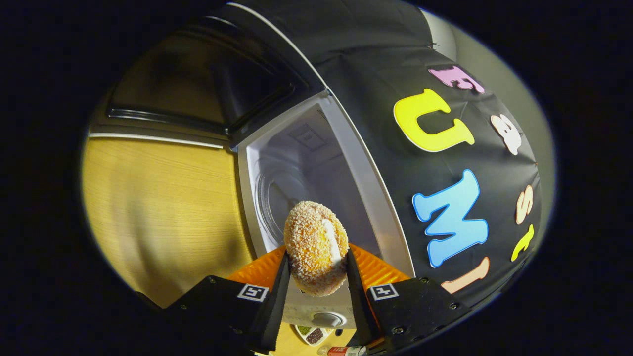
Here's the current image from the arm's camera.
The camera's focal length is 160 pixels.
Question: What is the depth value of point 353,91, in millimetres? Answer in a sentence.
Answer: The distance from the camera to point 353,91 is 567 mm.

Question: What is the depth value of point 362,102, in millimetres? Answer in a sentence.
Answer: The distance from the camera to point 362,102 is 558 mm.

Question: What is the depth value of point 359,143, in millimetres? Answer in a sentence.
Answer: The distance from the camera to point 359,143 is 187 mm.

